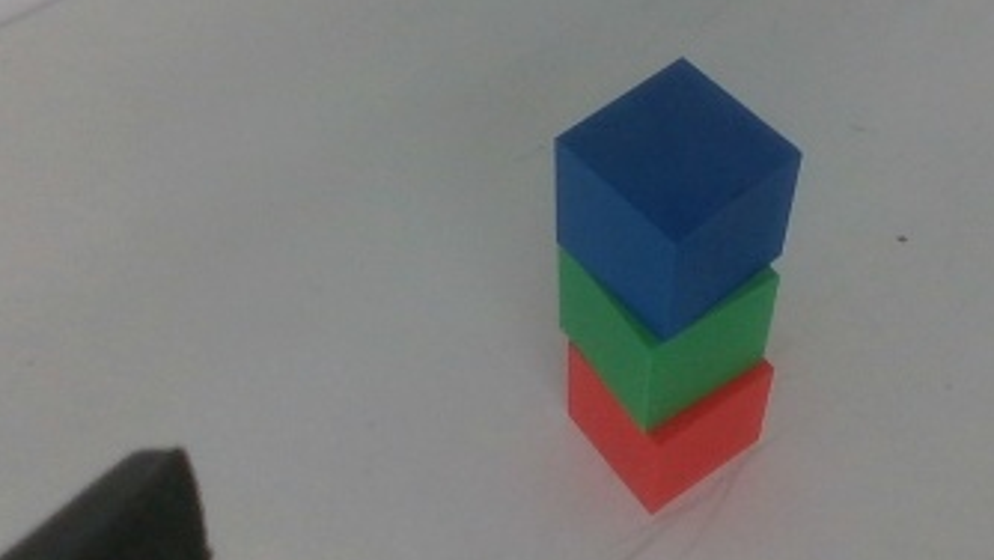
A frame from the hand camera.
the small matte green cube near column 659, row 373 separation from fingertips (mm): 290
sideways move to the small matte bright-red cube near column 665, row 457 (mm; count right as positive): 23
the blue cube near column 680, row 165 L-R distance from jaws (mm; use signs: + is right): 23
